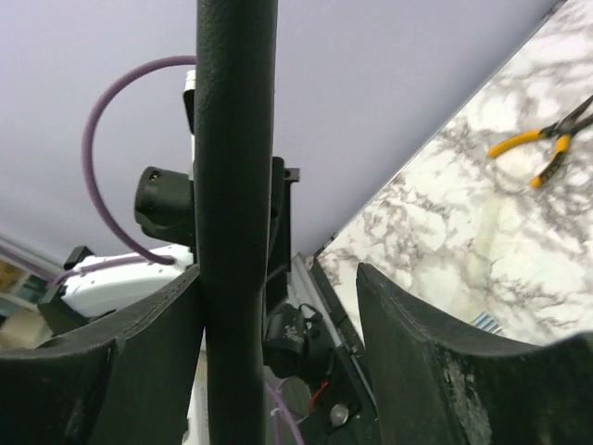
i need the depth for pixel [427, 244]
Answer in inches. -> About 22.3 in
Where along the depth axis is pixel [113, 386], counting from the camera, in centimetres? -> About 6.6 cm
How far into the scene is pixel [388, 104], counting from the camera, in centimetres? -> About 71.0 cm
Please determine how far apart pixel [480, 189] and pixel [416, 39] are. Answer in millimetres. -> About 319 mm
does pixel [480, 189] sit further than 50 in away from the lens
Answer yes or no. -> No
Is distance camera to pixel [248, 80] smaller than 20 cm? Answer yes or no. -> Yes
